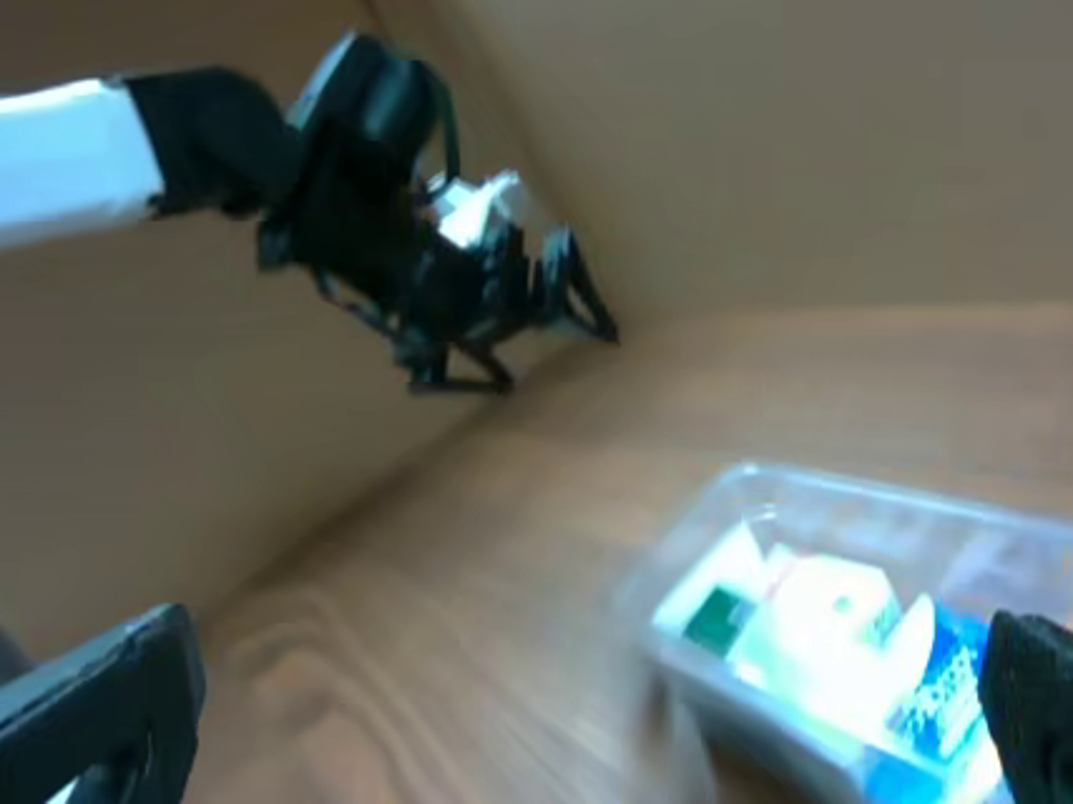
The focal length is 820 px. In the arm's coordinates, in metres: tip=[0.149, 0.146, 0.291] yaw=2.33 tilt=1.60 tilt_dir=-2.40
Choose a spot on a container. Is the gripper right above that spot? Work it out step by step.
Container: at (981, 556)
Going straight down, the gripper lands: below the image
Offset right in the image ≈ 0.097 m
Offset up in the image ≈ 0.283 m
Image right, in the arm's axes = (cos(yaw), sin(yaw)) = (cos(2.33), sin(2.33)) = (-0.688, 0.725)
Image up, in the arm's axes = (-sin(yaw), cos(yaw)) = (-0.725, -0.688)
Move = offset right × image right + offset up × image up = 0.097 × (-0.688, 0.725) + 0.283 × (-0.725, -0.688) = (-0.272, -0.124) m
Target = tip + move = (0.149, 0.146) + (-0.272, -0.124) = (-0.123, 0.022) m
Length of the move = √((-0.272)² + (-0.124)²) = 0.299 m
Lined up (within 0.02 m)? 0.299 ≥ 0.02, so no
